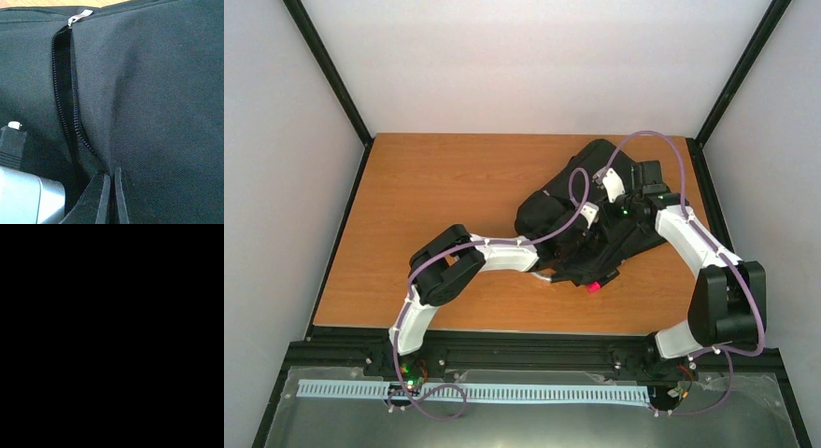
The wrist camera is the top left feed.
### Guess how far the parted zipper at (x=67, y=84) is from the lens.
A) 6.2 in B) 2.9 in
A

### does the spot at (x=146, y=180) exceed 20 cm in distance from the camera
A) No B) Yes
A

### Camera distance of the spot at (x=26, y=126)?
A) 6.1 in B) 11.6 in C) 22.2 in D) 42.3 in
A

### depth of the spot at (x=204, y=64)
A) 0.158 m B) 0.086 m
A

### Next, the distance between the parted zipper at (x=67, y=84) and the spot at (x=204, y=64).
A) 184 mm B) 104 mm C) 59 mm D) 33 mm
B

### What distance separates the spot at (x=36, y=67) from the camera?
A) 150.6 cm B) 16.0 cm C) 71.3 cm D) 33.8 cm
B

